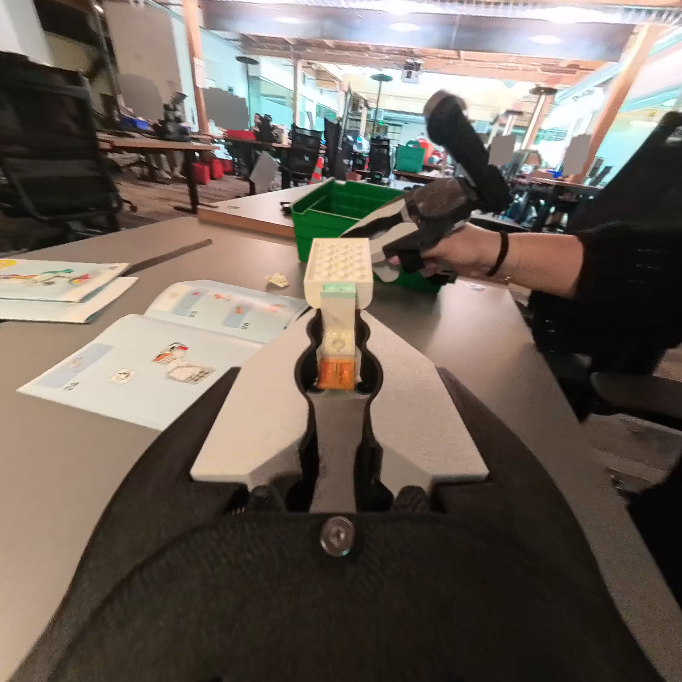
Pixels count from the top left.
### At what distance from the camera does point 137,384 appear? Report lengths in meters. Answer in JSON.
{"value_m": 0.244}

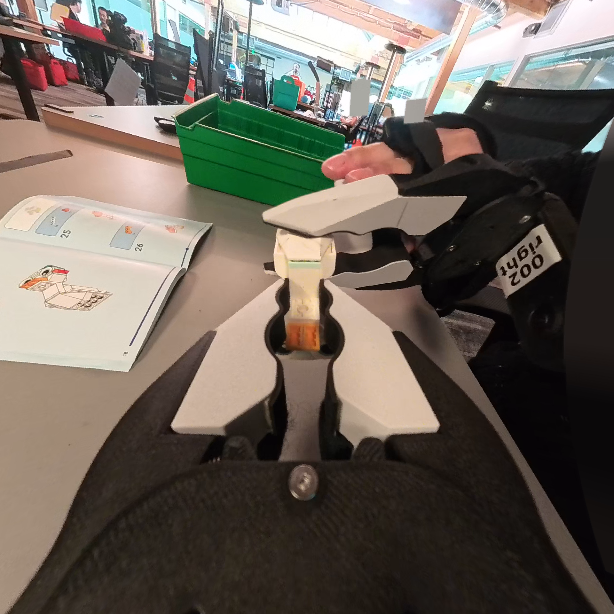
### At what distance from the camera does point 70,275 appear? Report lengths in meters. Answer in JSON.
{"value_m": 0.212}

